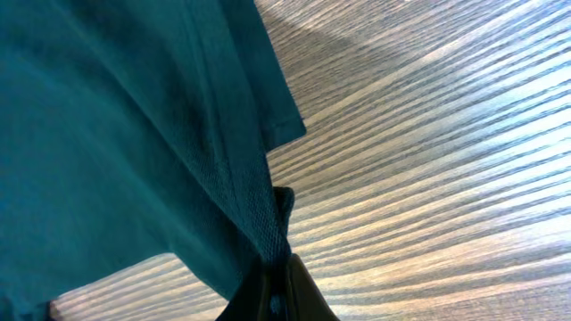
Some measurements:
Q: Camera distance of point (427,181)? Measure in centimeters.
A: 15.7 cm
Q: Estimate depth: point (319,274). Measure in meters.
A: 0.200 m
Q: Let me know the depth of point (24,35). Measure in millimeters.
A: 181 mm
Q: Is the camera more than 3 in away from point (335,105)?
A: yes
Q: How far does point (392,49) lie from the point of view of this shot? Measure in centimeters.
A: 13.8 cm
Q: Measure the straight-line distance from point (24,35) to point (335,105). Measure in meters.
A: 0.200 m
